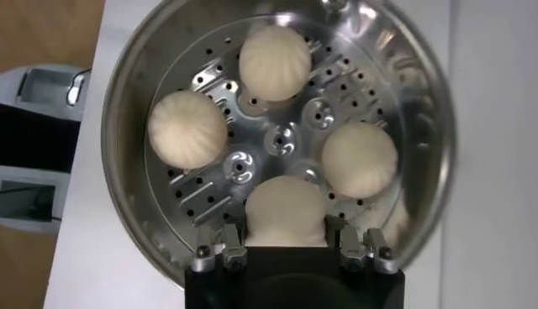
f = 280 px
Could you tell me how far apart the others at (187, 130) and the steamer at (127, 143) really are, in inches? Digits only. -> 2
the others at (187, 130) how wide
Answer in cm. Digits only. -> 7
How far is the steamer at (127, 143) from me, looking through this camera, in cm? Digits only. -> 25
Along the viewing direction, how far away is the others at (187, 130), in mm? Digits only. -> 246
